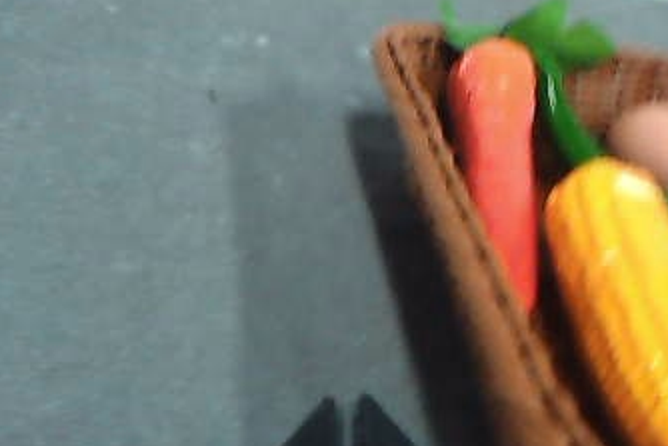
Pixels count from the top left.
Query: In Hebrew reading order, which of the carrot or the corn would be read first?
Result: The corn.
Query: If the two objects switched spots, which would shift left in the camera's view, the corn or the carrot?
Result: The corn.
